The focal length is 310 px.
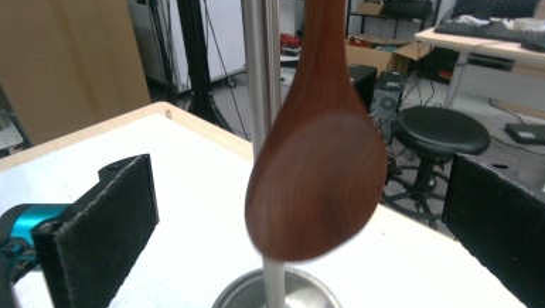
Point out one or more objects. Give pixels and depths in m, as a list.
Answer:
- bowl [312,301]: 0.334 m

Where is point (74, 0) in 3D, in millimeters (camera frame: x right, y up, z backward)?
(-1065, 826, -1617)

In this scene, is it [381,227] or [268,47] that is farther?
[381,227]

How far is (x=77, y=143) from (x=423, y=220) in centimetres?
122.1

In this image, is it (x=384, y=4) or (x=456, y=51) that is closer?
(x=456, y=51)

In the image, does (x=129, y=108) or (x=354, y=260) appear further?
(x=129, y=108)

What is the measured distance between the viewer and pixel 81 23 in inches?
66.19

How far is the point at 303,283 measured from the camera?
1.162 ft

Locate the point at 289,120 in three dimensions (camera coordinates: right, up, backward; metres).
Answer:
(0.006, 0.013, -0.116)

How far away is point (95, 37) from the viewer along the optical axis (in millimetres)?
1758

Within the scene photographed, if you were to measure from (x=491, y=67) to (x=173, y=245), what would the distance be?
6.457ft

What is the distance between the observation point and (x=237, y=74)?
111.54 inches

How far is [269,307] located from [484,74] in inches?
72.93

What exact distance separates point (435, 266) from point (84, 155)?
2.067 ft

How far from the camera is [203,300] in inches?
13.53

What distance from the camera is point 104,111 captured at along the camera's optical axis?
1959mm

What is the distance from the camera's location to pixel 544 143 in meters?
1.810

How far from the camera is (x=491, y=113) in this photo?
2.171m
